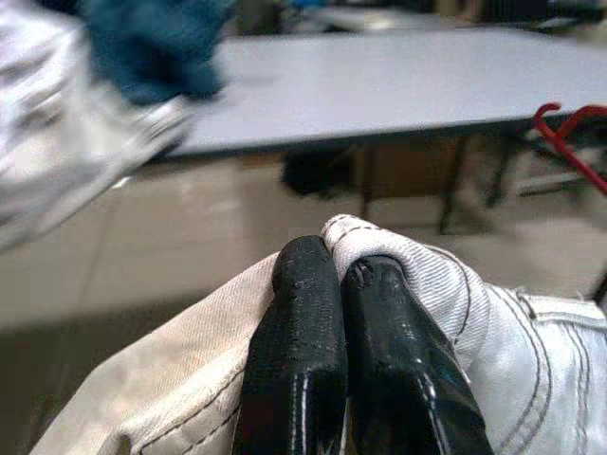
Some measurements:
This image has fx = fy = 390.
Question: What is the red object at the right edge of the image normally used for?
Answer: It appears to be a clothes hanger, which is normally used for hanging garments.

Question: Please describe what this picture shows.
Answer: Two black gripper fingers hold a pale, stitched garment in the foreground, while a light-topped table with fabric on it and a red hanger at the right appear in the blurred background.

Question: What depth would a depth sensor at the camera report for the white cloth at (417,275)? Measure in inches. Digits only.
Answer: 3

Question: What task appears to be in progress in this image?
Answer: Gripping and handling a garment.

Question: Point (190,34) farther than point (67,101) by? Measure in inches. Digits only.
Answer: 3

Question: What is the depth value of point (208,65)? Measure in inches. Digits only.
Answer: 20

